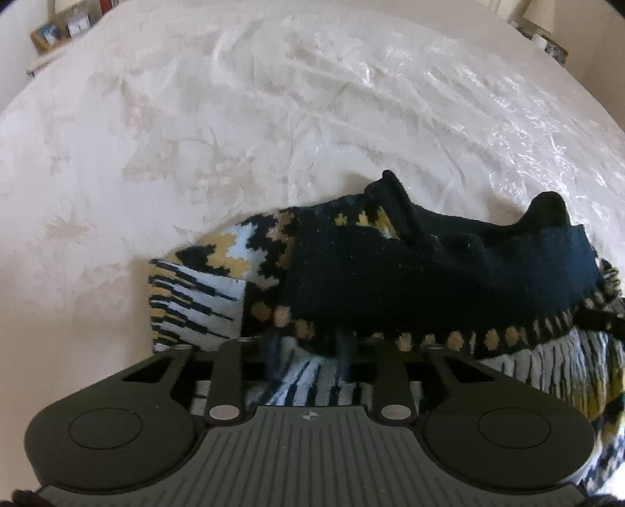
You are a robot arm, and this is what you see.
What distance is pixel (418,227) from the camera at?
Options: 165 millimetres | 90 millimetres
165 millimetres
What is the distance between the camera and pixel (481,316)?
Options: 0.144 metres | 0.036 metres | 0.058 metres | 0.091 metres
0.144 metres
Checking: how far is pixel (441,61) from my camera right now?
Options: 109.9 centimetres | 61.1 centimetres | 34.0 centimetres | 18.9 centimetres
34.0 centimetres
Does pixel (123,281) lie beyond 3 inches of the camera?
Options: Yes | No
Yes
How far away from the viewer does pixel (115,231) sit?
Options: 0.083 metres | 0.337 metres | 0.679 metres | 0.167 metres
0.167 metres
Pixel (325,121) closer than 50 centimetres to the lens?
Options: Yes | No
Yes
